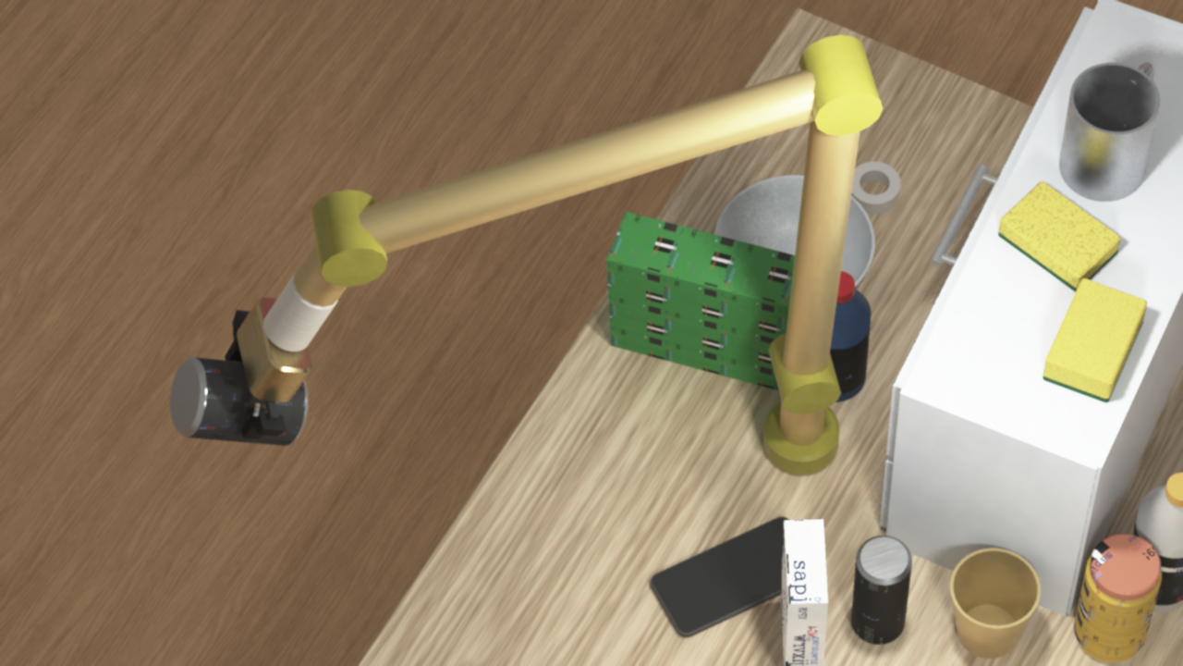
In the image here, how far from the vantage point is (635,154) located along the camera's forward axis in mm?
2608

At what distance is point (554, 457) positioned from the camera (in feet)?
10.199

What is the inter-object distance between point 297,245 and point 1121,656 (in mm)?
1671

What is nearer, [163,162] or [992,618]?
[992,618]

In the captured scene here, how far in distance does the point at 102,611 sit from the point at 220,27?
962 millimetres

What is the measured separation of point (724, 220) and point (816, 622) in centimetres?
52.0

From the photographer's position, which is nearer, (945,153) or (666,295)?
(666,295)

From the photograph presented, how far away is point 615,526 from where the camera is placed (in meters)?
3.063

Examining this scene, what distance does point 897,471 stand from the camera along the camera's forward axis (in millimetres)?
2915

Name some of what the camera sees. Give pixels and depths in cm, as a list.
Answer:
- box [698,298]: 304.4 cm
- jar [1117,598]: 285.3 cm

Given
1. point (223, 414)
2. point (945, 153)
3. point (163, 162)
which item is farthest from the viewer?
point (163, 162)

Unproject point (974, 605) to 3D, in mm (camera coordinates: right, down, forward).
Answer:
(376, 267, 2995)

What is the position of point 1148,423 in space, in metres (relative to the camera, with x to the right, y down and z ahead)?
(0.551, 0.089, 3.021)

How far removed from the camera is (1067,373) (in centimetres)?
277.2

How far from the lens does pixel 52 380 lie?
4.166 m

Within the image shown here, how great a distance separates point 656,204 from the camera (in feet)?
14.064

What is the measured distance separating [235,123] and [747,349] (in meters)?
1.492

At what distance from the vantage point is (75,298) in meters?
4.237
